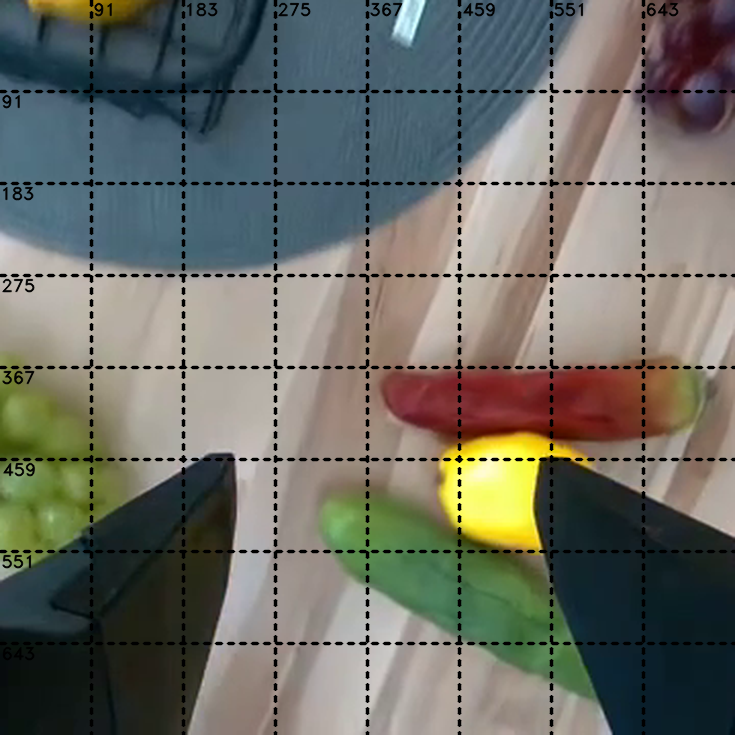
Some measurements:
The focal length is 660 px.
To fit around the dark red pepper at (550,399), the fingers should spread 1in.
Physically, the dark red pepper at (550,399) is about 5in in length.
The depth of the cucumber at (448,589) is 10in.
